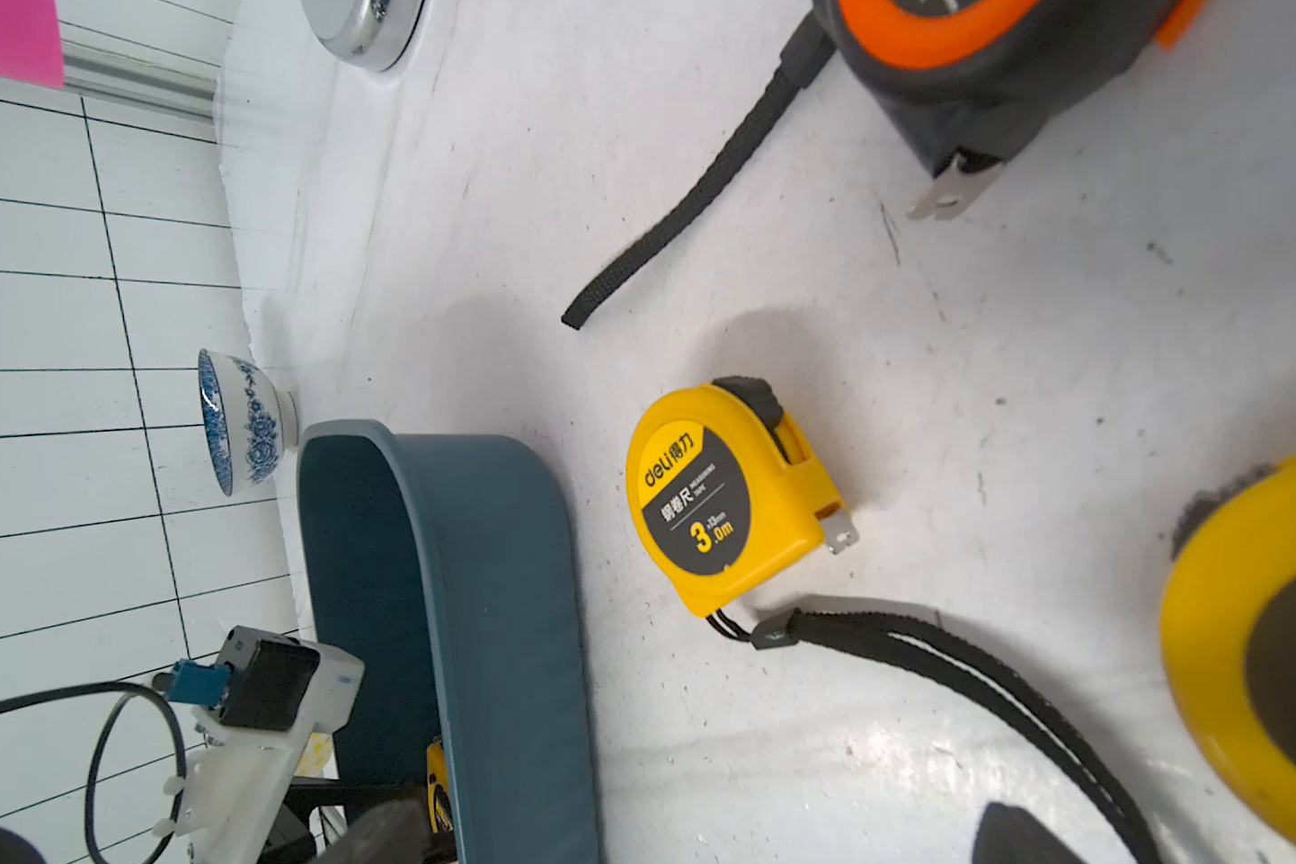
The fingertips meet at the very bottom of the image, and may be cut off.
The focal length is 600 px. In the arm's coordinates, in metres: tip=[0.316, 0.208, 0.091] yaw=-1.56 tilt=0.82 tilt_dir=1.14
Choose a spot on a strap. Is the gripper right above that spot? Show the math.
Strap: at (808, 50)
Going straight down, the gripper lands at: (920, 681)
Gap right in the image ≈ -0.029 m
Gap up in the image ≈ 0.140 m
Image right, in the arm's axes = (cos(yaw), sin(yaw)) = (cos(-1.56), sin(-1.56)) = (0.011, -1.000)
Image up, in the arm's axes = (-sin(yaw), cos(yaw)) = (1.000, 0.011)
Move = gap right · image right + gap up · image up = -0.029 · (0.011, -1.000) + 0.140 · (1.000, 0.011) = (0.140, 0.031) m
Target = tip + move = (0.316, 0.208) + (0.140, 0.031) = (0.456, 0.239) m
Length of the move = √(0.140² + 0.031²) = 0.143 m
Lined up (within 0.02 m)? 0.143 ≥ 0.02, so no
